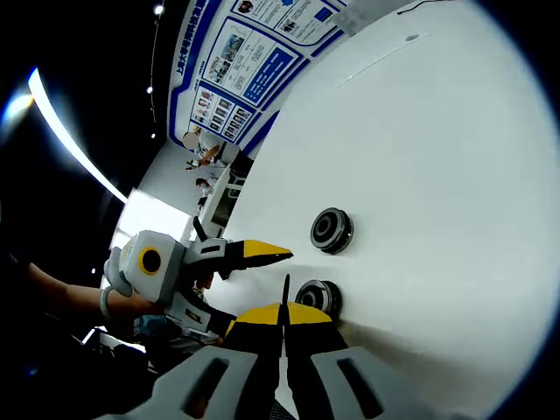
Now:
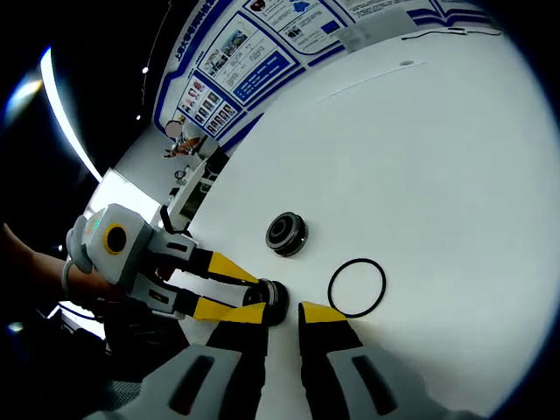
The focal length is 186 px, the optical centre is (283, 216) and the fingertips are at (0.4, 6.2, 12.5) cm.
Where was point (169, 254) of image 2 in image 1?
[204, 258]
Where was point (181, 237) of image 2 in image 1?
[213, 240]
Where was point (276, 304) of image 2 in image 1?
[331, 306]
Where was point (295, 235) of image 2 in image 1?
[342, 231]
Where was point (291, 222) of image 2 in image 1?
[336, 218]
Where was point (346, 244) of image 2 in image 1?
[396, 236]
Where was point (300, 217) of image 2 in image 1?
[343, 212]
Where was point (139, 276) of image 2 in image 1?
[176, 294]
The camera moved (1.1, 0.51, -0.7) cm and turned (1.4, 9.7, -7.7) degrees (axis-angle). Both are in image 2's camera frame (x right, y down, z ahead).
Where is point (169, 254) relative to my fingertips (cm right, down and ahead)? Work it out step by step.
In image 1: (204, 258)
Lens distortion: too large to triangulate
Depth ≈ 15.5 cm
Right of the camera ≈ -11.2 cm
Down from the camera ≈ 3.7 cm
Offset = (right, down, depth) - fingertips = (-11.2, 3.7, 15.5) - (0.4, 6.2, 12.5) = (-11.6, -2.5, 3.0) cm
If I closed now, would that point be between the fingertips? no
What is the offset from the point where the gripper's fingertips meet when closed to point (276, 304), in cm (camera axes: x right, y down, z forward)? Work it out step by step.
In image 1: (331, 306)
Lens distortion: too large to triangulate
Depth ≈ 13.7 cm
Right of the camera ≈ -0.6 cm
Down from the camera ≈ 7.1 cm
Offset = (right, down, depth) - fingertips = (-0.6, 7.1, 13.7) - (0.4, 6.2, 12.5) = (-1.0, 0.9, 1.2) cm
If I closed now, would that point be between the fingertips? maybe
